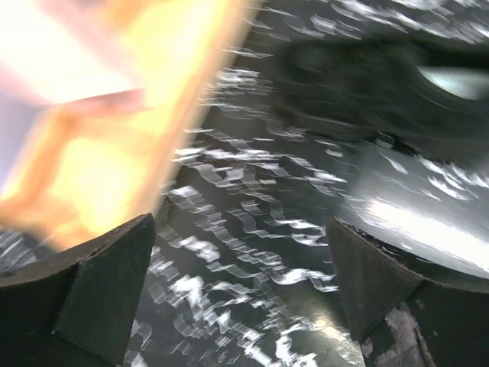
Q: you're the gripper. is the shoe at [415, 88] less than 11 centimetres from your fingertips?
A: no
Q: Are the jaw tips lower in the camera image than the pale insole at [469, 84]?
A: yes
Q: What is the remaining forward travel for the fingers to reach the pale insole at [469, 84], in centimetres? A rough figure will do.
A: about 18 centimetres
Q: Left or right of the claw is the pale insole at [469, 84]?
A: right
